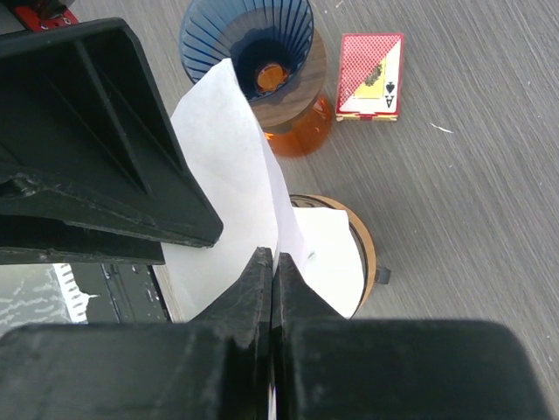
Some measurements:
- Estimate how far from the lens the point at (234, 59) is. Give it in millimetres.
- 309 mm
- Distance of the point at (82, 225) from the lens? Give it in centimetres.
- 10.6 cm
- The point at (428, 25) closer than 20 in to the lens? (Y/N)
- Y
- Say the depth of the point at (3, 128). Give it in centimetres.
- 8.8 cm
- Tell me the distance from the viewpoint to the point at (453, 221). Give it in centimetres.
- 39.7 cm
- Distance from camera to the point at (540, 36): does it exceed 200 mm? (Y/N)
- Y
